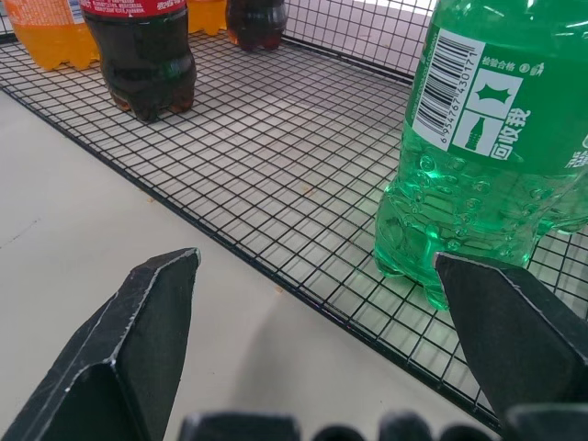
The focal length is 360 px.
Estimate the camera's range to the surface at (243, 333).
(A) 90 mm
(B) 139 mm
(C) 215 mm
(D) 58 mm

(B)

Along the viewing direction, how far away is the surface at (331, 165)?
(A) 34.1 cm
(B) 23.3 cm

(B)

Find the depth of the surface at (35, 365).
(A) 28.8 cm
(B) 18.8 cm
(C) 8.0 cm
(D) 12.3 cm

(D)

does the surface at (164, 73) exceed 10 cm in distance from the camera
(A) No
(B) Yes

(B)

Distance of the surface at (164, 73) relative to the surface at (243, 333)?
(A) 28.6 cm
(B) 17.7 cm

(B)

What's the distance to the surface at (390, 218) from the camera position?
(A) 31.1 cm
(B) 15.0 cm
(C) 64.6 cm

(B)

